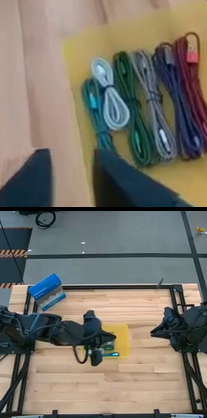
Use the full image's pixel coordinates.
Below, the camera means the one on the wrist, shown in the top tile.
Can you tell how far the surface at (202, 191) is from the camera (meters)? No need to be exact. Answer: 0.43 metres.
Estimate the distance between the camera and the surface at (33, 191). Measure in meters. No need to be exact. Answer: 0.08 metres.
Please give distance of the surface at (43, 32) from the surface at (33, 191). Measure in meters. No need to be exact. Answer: 0.55 metres.
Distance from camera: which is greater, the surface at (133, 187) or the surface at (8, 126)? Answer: The surface at (8, 126).
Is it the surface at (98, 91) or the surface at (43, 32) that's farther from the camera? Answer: The surface at (43, 32).
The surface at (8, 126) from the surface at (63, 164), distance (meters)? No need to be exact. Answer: 0.10 metres.
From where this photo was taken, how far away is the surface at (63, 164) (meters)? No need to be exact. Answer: 0.47 metres.
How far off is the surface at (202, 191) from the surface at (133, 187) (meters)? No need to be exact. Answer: 0.37 metres.
